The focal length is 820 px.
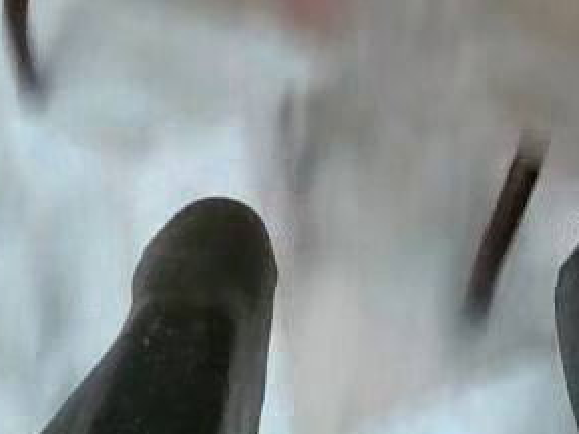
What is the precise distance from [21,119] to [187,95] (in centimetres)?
17.3

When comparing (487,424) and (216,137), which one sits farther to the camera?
(216,137)

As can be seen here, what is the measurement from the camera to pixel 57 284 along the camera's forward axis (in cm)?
78.3

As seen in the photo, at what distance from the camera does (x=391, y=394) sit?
0.681m

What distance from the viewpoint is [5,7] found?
0.900 meters

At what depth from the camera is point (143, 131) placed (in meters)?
0.823

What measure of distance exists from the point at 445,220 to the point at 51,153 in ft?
1.304

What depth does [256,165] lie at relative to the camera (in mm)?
786

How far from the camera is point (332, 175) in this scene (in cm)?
76.3

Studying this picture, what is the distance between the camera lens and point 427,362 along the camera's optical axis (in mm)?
683

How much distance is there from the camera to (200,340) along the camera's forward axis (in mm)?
70

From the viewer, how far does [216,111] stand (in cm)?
81.7

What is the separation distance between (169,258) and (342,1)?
13.79 inches

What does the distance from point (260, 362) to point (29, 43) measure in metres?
0.865

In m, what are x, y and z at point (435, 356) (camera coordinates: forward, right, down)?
(0.684, 0.126, 0.120)

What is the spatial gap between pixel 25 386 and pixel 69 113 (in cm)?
27.4

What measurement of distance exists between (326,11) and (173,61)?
426mm

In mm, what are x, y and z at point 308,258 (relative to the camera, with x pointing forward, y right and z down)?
(738, 19, 38)

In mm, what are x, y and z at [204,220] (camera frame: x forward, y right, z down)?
(112, -11, 1)
